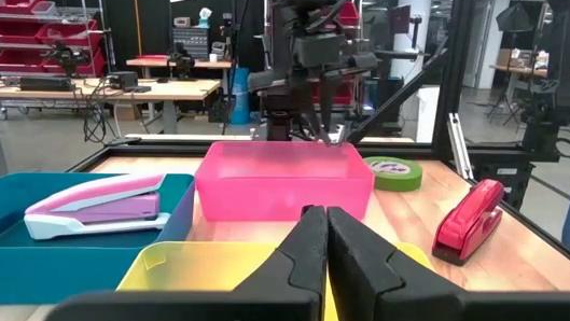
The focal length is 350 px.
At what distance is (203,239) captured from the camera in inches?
17.93

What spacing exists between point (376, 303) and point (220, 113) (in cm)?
325.5

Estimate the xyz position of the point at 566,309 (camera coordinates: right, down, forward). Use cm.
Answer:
(2.8, 1.5, 3.4)

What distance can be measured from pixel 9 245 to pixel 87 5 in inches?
179.53

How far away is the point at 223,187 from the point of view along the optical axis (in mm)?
469

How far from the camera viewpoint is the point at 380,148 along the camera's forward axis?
0.797 meters

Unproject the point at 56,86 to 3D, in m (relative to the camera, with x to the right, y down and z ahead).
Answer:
(-1.312, -0.423, 2.030)

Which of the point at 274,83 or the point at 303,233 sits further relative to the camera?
the point at 274,83

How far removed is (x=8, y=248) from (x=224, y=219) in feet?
0.811

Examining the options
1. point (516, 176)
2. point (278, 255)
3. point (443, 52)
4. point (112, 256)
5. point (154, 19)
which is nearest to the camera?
point (278, 255)

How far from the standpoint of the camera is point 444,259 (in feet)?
1.346

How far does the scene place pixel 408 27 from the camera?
351.8 centimetres

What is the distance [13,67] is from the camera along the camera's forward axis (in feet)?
11.913

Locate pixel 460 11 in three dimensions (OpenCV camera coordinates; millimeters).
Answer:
(343, -291, 668)

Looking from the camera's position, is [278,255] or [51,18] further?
[51,18]

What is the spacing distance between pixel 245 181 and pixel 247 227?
7.0 cm

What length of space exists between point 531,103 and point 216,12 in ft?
14.358

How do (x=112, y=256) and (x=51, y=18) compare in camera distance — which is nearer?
(x=112, y=256)

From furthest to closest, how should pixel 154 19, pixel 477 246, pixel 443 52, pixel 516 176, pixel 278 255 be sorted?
pixel 154 19 → pixel 516 176 → pixel 443 52 → pixel 477 246 → pixel 278 255

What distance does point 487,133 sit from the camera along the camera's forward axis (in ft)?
11.466

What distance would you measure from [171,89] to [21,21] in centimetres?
272.9

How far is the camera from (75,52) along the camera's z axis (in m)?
2.567

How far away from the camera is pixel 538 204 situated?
2424 millimetres
